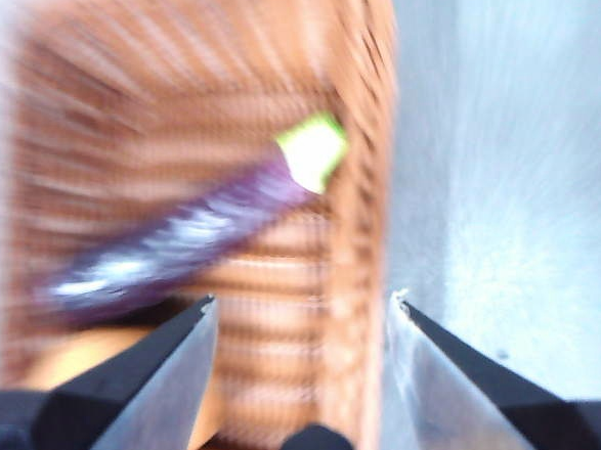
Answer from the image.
Question: Give the pixel coordinates of the eggplant.
Answer: column 181, row 240

